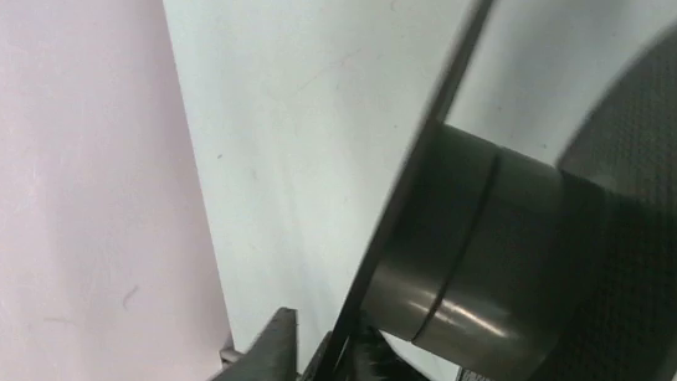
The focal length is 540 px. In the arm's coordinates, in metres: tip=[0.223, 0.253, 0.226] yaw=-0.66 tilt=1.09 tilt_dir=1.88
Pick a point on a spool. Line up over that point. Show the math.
Spool: pixel (491, 246)
Where the gripper would land: (416, 294)
Offset right in the picture: about 0.011 m
Offset up in the picture: about 0.015 m
Picture right, in the arm's axes = (cos(yaw), sin(yaw)) = (cos(-0.66), sin(-0.66)) = (0.790, -0.613)
Picture up, in the arm's axes = (-sin(yaw), cos(yaw)) = (0.613, 0.790)
Move = offset right * picture right + offset up * picture up = 0.011 * (0.790, -0.613) + 0.015 * (0.613, 0.790) = (0.018, 0.005) m
New position = tip + move = (0.223, 0.253) + (0.018, 0.005) = (0.241, 0.258) m
Distance to move = sqrt(0.018^2 + 0.005^2) = 0.019 m
Lined up to begin with (within 0.02 m)? 0.019 < 0.02, so yes
